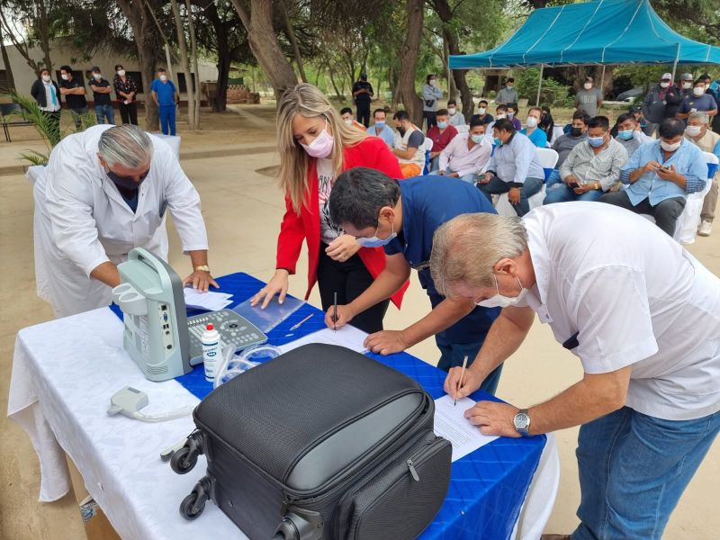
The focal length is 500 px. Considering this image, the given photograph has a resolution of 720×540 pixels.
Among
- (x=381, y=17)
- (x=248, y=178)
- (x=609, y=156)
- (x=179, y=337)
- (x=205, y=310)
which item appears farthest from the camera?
(x=381, y=17)

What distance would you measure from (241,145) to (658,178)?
831 cm

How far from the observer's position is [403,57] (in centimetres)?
1000

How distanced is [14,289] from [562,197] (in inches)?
179

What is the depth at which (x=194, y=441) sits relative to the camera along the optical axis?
818 millimetres

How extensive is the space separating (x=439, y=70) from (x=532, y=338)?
29.1 m

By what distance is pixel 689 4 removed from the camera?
1424cm

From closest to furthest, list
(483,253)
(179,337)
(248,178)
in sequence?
(483,253) → (179,337) → (248,178)

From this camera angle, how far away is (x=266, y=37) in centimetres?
645

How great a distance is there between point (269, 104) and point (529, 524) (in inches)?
973

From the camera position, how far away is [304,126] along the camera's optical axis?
5.65 feet

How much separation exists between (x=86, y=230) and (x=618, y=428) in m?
1.76

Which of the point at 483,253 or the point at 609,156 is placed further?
the point at 609,156

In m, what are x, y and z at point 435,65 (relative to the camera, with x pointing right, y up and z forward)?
(4.25, 11.57, 28.39)

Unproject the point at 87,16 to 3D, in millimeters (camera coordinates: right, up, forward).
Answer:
(-8914, 8295, 16453)

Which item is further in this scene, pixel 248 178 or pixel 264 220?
pixel 248 178

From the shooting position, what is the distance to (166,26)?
51.5 feet

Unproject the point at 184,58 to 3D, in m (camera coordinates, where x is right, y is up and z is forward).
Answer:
(-3.80, 4.60, 10.91)

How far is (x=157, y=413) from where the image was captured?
1.11m

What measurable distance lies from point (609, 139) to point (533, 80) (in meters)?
18.3

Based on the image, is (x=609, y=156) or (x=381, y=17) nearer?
(x=609, y=156)

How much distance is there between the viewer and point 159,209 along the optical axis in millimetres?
2031

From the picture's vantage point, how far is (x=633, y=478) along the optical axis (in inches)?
45.2
